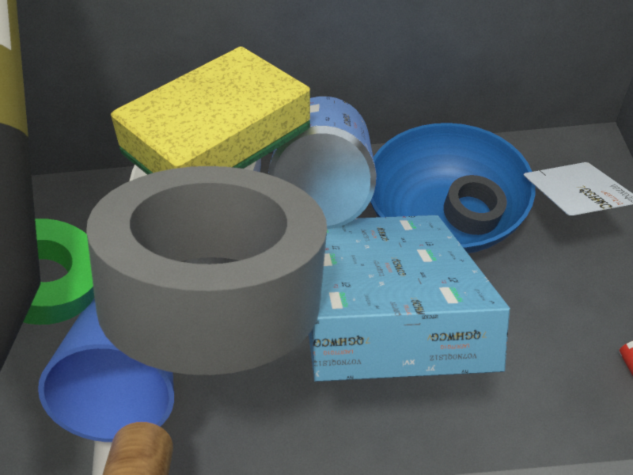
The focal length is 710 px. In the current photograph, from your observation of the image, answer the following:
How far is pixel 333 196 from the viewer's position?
485 millimetres

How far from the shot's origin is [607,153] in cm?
63.6

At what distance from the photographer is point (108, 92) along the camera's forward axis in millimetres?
594

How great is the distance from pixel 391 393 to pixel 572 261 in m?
0.187

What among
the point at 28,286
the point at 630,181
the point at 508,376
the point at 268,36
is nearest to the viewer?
the point at 28,286

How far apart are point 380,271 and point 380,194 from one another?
0.184 m

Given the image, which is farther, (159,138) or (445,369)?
(159,138)

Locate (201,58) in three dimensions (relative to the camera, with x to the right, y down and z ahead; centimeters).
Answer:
(-9.3, -14.5, 57.2)

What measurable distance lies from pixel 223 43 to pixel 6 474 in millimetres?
355

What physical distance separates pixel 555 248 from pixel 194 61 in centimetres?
33.1

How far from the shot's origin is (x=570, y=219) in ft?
1.946

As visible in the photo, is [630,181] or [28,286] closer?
[28,286]

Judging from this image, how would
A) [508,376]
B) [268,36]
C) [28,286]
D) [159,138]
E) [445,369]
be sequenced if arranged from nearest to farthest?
[28,286] → [445,369] → [159,138] → [508,376] → [268,36]

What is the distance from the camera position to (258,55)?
573 millimetres

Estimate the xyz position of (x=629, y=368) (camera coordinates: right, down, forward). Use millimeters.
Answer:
(221, 92, 499)

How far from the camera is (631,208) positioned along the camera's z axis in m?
0.596

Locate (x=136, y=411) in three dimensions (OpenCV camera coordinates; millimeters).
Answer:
(-110, 106, 431)

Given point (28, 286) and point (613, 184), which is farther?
point (613, 184)

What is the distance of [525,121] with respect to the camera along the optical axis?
65.2 centimetres

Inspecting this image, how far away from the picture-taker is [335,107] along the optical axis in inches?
20.86

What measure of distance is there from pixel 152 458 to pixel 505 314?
206 millimetres

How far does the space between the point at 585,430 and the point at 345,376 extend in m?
0.208

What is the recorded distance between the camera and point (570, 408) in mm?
493
